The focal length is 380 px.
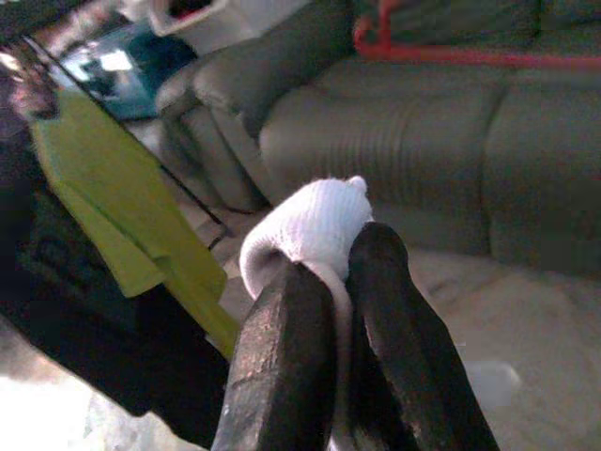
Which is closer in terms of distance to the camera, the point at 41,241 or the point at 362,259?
the point at 362,259

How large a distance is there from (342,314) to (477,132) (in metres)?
0.653

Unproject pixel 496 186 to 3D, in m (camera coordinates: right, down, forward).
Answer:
(0.321, -0.071, 0.637)

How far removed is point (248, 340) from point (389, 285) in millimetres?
26

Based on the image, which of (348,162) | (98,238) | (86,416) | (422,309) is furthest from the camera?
(86,416)

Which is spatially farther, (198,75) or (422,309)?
(198,75)

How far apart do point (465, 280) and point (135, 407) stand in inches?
28.95

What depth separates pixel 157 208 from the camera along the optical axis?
0.804m

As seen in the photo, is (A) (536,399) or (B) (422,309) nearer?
(B) (422,309)

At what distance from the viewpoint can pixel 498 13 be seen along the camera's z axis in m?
0.892

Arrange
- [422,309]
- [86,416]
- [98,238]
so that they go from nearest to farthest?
[422,309]
[98,238]
[86,416]

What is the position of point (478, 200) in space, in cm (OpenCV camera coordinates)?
(31.1, -5.0, 68.1)

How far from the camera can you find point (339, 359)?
2.69 inches

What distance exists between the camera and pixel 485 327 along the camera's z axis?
2.709 feet

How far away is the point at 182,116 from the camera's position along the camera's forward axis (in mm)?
1082

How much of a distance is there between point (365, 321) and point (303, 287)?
0.040 ft

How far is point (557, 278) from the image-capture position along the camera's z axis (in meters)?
0.841

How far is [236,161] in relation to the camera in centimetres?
113.7

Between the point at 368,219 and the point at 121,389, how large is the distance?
655 mm

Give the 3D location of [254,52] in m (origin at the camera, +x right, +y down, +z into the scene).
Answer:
(-0.127, -0.440, 0.943)

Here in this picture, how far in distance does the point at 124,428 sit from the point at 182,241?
54.1cm

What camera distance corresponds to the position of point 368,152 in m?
0.738

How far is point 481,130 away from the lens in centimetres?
63.2
